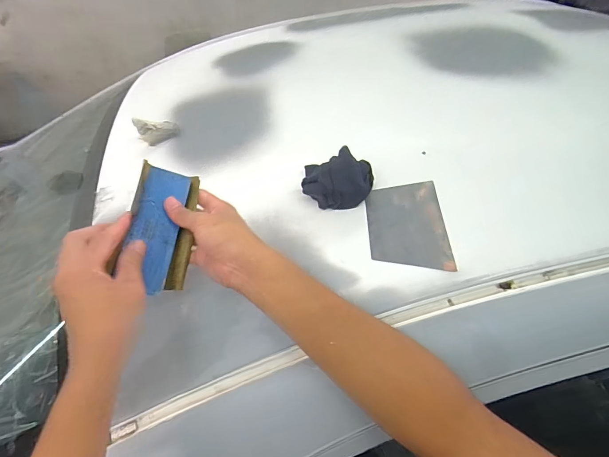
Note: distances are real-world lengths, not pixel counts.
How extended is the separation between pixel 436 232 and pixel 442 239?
0.038ft

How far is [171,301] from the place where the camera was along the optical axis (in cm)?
43.8

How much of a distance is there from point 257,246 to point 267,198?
0.195 metres

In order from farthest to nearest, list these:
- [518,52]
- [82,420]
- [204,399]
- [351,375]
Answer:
[518,52] > [204,399] > [351,375] > [82,420]

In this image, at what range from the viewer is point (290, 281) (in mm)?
338

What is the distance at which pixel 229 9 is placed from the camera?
7.658ft

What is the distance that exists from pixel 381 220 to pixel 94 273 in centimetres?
34.3

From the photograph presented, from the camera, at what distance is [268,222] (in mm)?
492

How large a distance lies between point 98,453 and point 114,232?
18.8 centimetres

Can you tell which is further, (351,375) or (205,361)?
(205,361)

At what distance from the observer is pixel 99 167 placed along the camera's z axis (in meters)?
0.682

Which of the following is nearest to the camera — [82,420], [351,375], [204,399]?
[82,420]

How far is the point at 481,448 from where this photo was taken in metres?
0.274

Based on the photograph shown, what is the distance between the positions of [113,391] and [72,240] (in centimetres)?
14.7

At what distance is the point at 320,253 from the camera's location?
1.486ft

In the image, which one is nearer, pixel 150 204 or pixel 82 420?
pixel 82 420

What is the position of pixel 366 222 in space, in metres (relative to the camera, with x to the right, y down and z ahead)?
(0.083, -0.008, 0.476)

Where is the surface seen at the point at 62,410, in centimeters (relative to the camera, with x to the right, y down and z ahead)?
(-18.5, 13.9, 25.6)

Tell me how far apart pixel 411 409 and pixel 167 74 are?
0.860 m

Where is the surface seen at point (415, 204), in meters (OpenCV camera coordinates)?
(0.150, -0.033, 0.483)

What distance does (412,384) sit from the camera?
0.305 metres

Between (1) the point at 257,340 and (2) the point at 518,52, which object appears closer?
(1) the point at 257,340

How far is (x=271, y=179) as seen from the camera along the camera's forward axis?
550 millimetres
